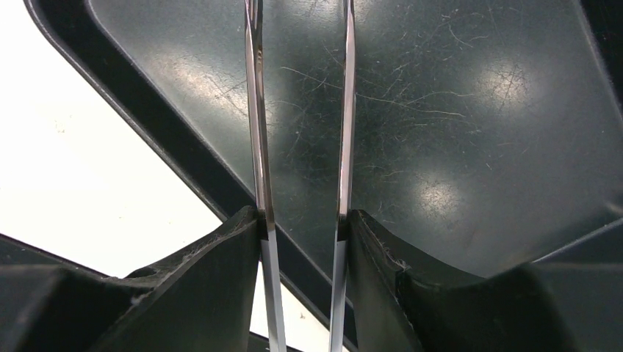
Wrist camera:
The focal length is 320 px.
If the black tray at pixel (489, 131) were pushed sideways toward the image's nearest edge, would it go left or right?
right
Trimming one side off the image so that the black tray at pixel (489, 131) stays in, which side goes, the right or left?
left
